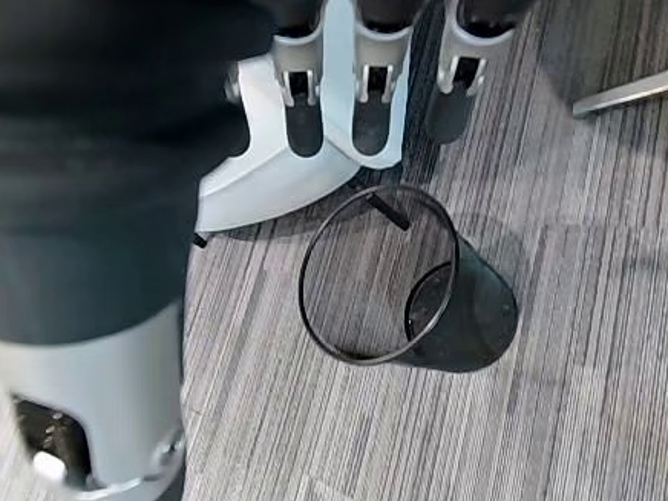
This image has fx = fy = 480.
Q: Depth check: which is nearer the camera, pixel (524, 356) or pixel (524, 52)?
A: The closer one is pixel (524, 356).
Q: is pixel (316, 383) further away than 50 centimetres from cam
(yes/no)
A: Yes
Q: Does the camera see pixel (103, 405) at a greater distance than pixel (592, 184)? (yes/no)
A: No
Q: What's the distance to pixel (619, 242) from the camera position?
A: Roughly 65.0 centimetres from the viewpoint.
